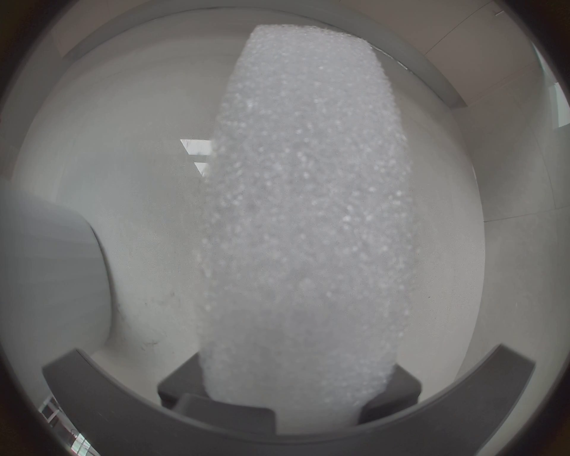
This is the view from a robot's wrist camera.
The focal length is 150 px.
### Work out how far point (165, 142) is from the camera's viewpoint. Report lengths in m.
Roughly 0.151 metres

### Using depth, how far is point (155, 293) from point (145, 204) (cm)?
Roughly 10.8 centimetres

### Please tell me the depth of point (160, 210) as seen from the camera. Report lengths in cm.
Roughly 14.7 centimetres

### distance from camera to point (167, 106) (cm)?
Roughly 14.6 centimetres

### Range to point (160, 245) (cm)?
Roughly 14.4 centimetres

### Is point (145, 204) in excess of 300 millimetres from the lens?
No

